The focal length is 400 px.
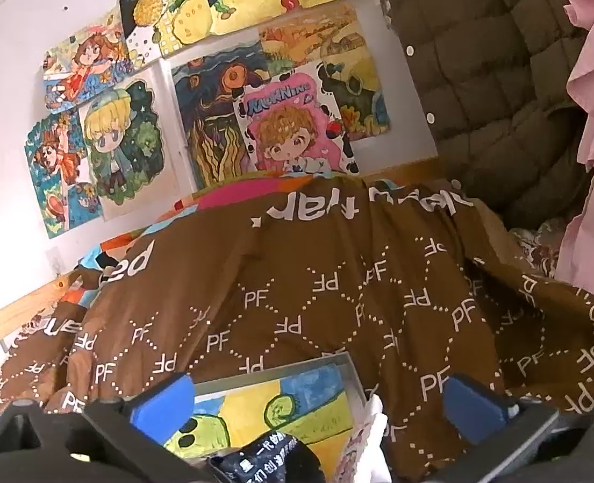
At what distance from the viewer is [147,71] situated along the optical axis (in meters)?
0.998

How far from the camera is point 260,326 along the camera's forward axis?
485 millimetres

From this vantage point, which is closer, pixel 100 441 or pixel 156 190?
pixel 100 441

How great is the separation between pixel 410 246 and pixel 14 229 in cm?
130.6

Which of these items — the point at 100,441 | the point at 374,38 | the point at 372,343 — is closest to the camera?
the point at 100,441

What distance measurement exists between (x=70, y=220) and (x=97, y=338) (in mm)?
739

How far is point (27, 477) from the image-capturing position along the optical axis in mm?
47

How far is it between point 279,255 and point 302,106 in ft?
1.818

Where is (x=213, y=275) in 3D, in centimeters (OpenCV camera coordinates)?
(-12.0, 4.7, 55.9)

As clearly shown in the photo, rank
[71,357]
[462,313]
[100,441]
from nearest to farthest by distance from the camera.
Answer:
[100,441] < [462,313] < [71,357]

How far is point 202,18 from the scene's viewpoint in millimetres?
954

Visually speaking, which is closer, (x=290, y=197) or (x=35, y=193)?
(x=290, y=197)

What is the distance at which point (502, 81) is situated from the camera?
0.536m

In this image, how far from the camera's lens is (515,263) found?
17.31 inches

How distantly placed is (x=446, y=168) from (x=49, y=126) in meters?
1.144

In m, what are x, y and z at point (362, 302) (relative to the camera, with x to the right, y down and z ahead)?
(0.073, 0.067, 0.437)

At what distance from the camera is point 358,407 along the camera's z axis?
1.154ft

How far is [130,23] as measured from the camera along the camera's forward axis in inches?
38.17

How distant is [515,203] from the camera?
54.7 cm

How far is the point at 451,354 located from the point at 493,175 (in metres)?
0.340

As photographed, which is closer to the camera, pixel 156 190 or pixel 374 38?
pixel 374 38

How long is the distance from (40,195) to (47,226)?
0.343 feet

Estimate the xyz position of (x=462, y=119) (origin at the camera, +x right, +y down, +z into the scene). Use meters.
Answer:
(0.281, -0.217, 0.629)
